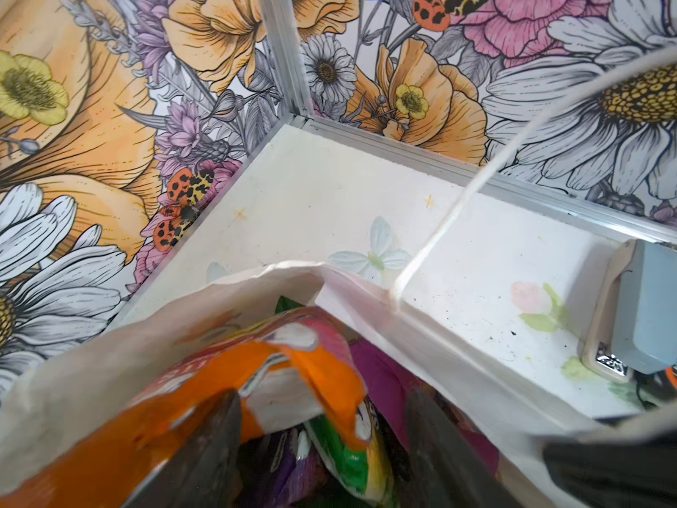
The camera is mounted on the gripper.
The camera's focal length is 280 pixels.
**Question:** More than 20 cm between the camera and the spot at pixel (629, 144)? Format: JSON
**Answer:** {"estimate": true}

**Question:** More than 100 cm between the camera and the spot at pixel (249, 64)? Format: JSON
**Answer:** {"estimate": false}

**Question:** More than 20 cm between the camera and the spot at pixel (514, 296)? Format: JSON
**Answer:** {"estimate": true}

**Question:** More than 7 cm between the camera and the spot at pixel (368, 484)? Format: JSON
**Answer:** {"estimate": true}

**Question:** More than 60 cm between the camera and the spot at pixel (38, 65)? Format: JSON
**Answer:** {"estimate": false}

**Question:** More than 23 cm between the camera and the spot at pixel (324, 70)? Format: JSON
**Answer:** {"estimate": true}

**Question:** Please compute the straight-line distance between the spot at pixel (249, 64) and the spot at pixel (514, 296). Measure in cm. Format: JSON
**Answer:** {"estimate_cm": 52.3}

